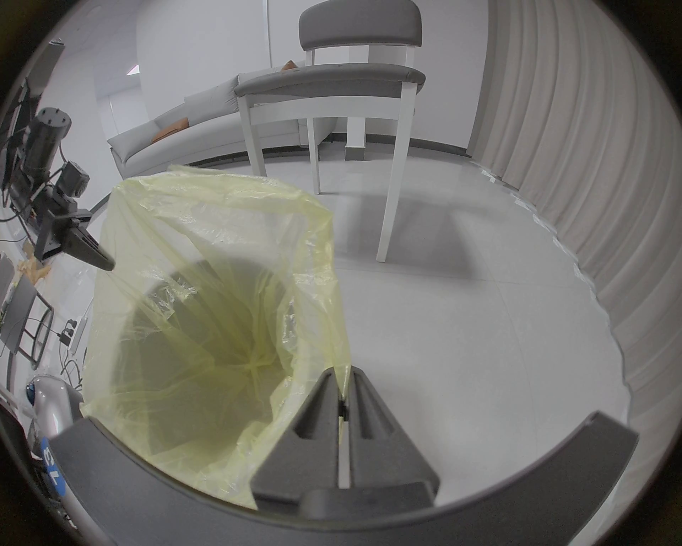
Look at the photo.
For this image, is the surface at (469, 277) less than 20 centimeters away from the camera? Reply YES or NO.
NO
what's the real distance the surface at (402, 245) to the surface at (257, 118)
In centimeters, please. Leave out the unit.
51.7
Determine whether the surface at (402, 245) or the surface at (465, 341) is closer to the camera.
surface at (465, 341)
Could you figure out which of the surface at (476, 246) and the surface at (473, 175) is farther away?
surface at (473, 175)
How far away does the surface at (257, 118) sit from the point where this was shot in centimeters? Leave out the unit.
30.0
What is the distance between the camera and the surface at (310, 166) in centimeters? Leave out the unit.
110.9
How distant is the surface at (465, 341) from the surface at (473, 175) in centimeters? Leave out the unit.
143.8
